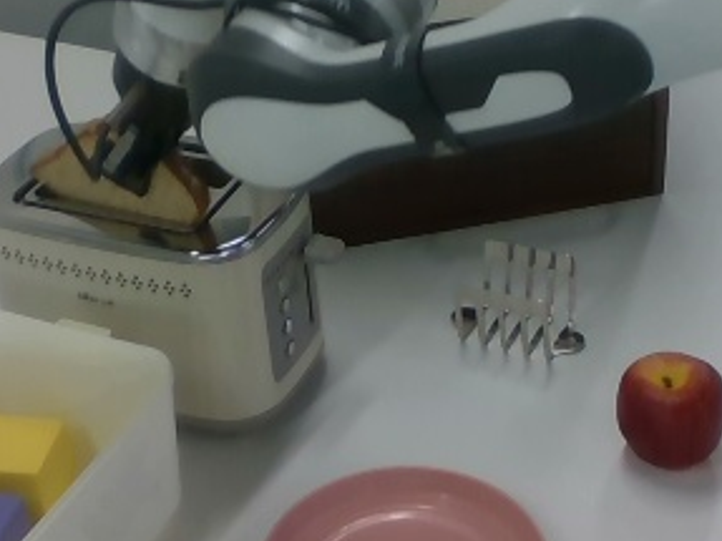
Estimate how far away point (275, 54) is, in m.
0.791
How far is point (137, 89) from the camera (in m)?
0.972
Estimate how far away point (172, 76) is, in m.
0.935
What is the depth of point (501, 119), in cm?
74.7
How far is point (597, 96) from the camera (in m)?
0.722
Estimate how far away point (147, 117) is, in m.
0.988
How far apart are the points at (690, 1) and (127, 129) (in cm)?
43.2
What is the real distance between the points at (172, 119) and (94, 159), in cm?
6.3
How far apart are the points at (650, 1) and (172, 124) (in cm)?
38.3
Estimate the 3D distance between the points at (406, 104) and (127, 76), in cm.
27.2
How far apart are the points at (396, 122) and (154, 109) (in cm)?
25.6
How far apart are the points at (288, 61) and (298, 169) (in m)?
0.059
